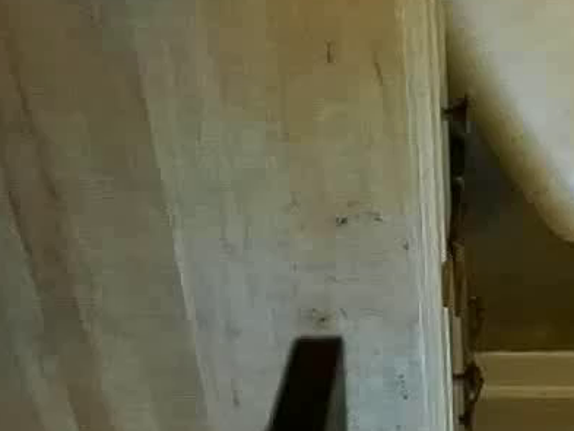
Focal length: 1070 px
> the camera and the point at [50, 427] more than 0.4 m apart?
Yes.
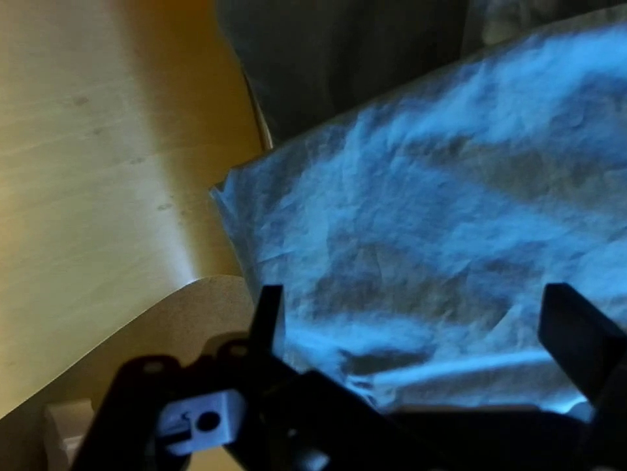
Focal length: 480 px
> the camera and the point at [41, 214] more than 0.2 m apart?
Yes.
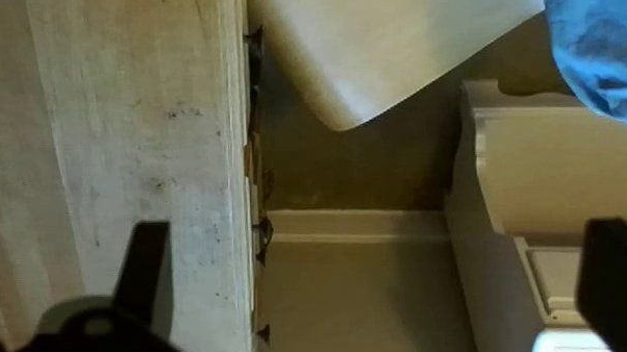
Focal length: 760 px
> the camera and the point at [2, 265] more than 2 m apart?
No.
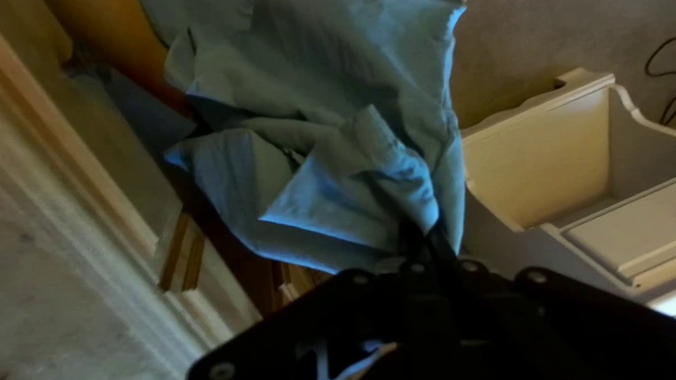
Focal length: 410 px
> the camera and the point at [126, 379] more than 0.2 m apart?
Yes.
